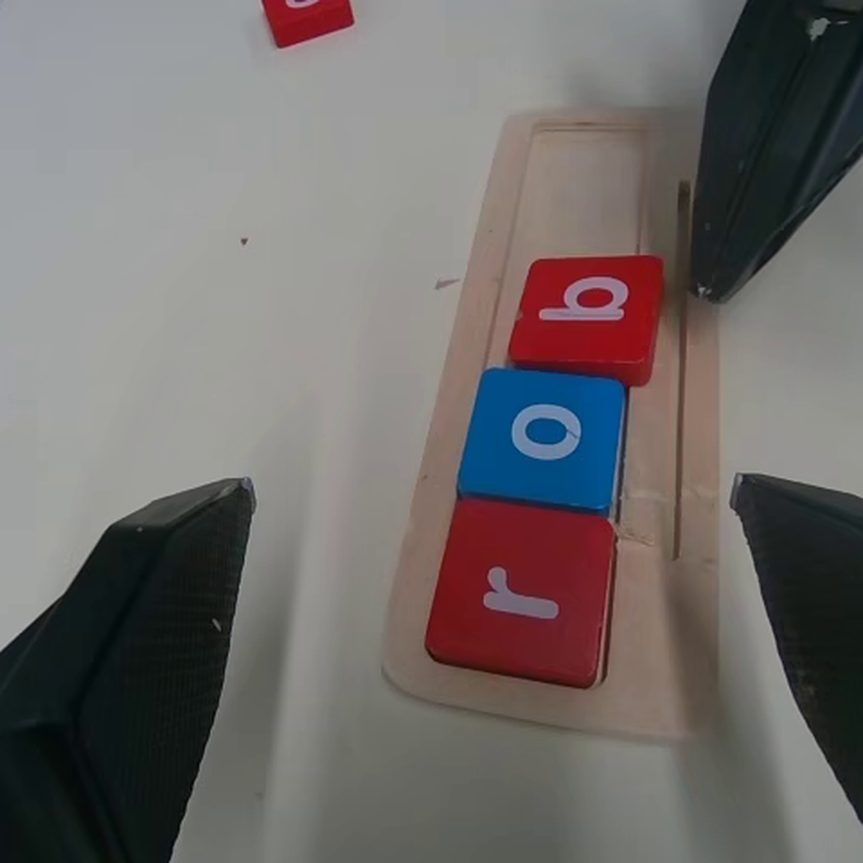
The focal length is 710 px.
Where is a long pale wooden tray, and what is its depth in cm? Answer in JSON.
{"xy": [585, 184], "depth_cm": 18.5}
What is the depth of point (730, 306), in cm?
15.7
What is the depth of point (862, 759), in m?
0.074
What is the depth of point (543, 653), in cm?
11.3
